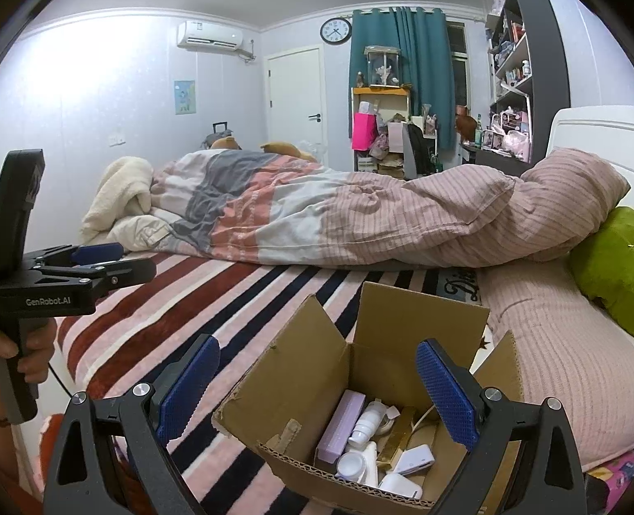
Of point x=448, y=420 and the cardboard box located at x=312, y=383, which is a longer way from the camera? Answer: The cardboard box located at x=312, y=383 is more distant.
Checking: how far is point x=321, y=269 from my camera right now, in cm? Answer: Estimated at 58.7 centimetres.
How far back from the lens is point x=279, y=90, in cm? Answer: 285.9 centimetres.
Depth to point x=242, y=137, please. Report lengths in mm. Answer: Maybe 2826 millimetres.
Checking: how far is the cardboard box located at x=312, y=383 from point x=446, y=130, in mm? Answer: I'd say 2731 millimetres.
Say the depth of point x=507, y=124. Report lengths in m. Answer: Estimated at 1.306 metres.
